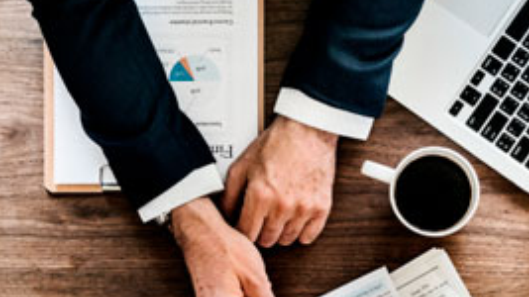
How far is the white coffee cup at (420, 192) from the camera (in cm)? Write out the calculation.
Edges: (360, 172), (477, 173)
True size ≈ 15.6 cm
Apparent size = √((477 - 360)² + (173 - 172)²) = 117 px
Focal length ≈ 910 px
Depth = focal length × true size / apparent size = 910 × 15.6 / 117 = 121.3 cm
